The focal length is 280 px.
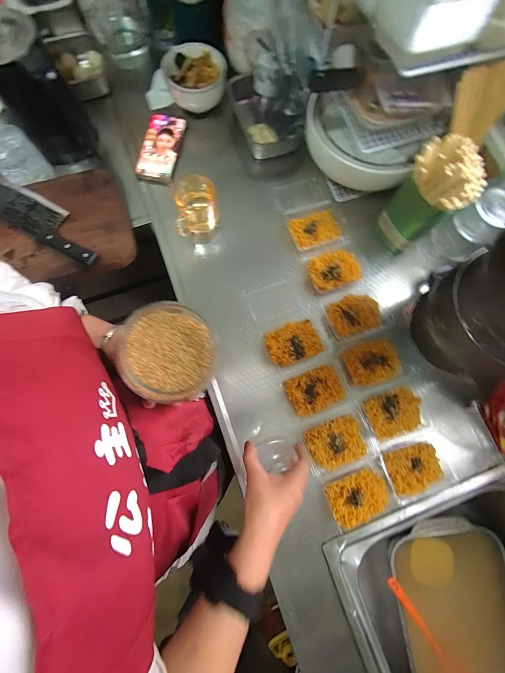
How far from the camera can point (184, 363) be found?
28.5 centimetres

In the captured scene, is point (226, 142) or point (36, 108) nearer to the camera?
point (36, 108)

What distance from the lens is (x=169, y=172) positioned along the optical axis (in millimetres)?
606

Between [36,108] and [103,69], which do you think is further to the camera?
[103,69]

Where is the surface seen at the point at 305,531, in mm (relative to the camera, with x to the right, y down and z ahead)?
(270, 999, 1426)

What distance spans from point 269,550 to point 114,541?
0.172m

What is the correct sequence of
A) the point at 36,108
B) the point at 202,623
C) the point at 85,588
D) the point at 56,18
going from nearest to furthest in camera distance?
the point at 85,588 → the point at 202,623 → the point at 36,108 → the point at 56,18

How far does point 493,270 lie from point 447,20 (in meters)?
0.298

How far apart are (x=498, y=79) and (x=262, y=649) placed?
167.0 centimetres

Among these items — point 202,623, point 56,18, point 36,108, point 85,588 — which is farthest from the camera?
point 56,18

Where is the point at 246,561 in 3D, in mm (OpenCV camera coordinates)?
(-6, 230, 282)

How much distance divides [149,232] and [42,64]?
28.8 cm

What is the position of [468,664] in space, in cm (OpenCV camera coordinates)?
(42.9, 65.4, 55.2)

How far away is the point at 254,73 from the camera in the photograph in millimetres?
612

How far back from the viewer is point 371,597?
639 mm

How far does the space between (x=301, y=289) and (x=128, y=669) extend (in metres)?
0.530

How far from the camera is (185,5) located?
601 mm

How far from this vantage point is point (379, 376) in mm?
507

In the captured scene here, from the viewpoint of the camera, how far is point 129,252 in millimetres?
554

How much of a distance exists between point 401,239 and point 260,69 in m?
0.445

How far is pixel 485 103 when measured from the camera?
455 millimetres

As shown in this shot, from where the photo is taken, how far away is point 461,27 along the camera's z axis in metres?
0.356

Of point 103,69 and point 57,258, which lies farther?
point 103,69
